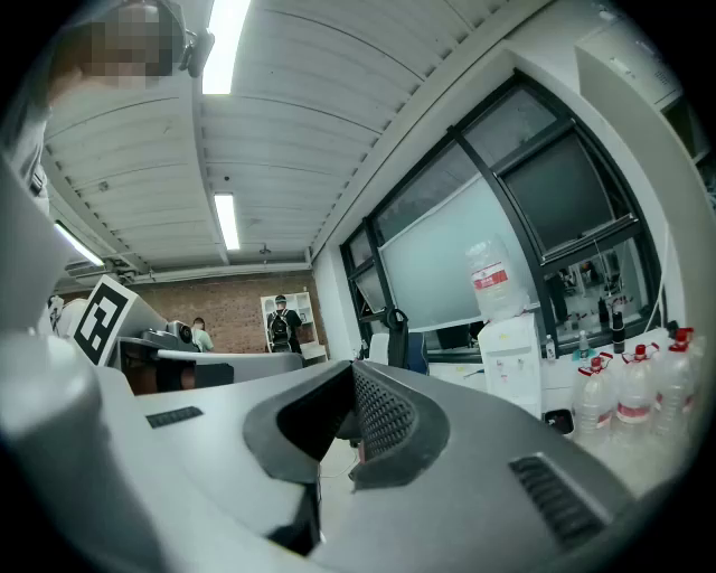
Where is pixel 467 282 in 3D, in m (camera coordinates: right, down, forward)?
(1.103, 0.011, 1.485)

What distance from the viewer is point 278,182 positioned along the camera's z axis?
1.916 m

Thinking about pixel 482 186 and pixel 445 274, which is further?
pixel 445 274

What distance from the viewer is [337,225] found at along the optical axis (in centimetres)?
289.8

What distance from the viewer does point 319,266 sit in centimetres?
384.0

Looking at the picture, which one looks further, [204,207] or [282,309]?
[282,309]

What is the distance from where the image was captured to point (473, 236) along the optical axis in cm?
136.9

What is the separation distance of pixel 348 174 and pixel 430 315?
2150 millimetres

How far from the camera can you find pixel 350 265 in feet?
11.108

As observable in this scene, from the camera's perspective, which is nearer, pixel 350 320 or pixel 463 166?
pixel 463 166

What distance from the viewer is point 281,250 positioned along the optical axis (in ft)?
11.946

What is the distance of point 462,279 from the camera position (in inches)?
59.83

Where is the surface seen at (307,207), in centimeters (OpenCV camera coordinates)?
(-77.7, -120.1, 256.4)

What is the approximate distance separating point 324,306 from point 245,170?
115.12 inches

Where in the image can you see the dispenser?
(510,360)

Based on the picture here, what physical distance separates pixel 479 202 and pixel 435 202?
20.58 inches

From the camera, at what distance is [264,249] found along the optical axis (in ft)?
9.001

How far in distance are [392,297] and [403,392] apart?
239.5 cm
